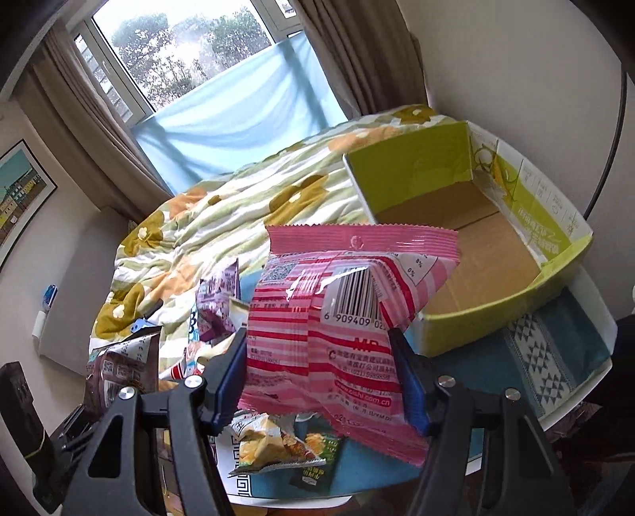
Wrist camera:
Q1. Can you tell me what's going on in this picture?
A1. A black gripper is holding up a pink packet above a table with other snack packets and an open box, with a bed and a window behind it.

Q2. Now find how far the point at (x=242, y=446) is from the pink packet near (x=341, y=329). (Unit: centimetres) Just the number.
A2. 23.2

Q3. Depth check: which is nearer the camera, the pink packet near (x=341, y=329) or the green box near (x=496, y=254)?
A3. pink packet

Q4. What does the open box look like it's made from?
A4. It seems to be made of cardboard.

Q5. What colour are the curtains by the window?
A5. Greyish brown

Q6. From where this photo was taken, how far away is the point at (x=222, y=306)? (Unit: centimetres) Just the number.
A6. 35.1

